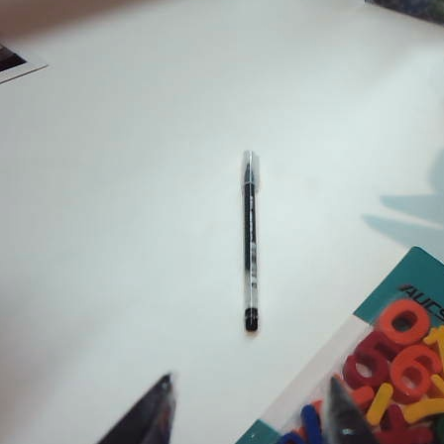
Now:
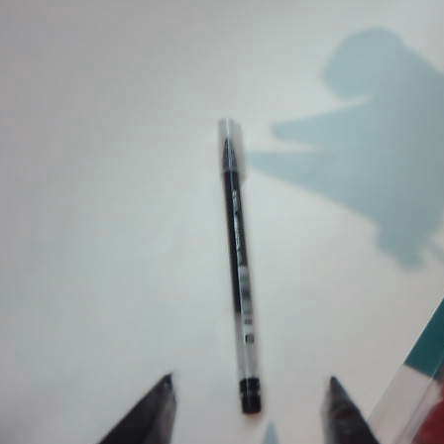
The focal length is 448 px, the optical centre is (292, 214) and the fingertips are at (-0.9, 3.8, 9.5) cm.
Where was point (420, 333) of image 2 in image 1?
[365, 298]
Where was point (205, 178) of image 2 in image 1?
[228, 187]
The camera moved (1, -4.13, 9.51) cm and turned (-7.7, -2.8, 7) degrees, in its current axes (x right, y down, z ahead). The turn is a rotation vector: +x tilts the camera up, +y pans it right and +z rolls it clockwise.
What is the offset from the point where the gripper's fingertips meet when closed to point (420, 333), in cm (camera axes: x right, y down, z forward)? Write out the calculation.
In image 1: (365, 298)
Lens distortion: small
Without the rotation = (365, 298) rotated by (7.7, 2.8, -7) degrees = (392, 227)
Shift in y = 227 − 333 = -106 px
Pixels from centre = 227 − 214 = 13 px
Depth = (focal length × move down − pixels from centre × move ahead) ÷ shift = (448 × (-4.13) − 13 × 9.51) ÷ (-106) = (-1850.24 − 123.63) ÷ (-106) = -1973.87 ÷ (-106) = 18.6 cm
Right of the camera = (x − centre x) × depth ÷ focal length = (420 − 292) × 18.6 ÷ 448 = 5.3 cm
Down from the camera = (y − centre y) × depth ÷ focal length = (333 − 214) × 18.6 ÷ 448 = 4.9 cm
From the fingertips = (right, down, depth) − fingertips = (5.3, 4.9, 18.6) − (-0.9, 3.8, 9.5) = (6.2, 1.1, 9.1) cm
Would closing now pinch that exact spot? no
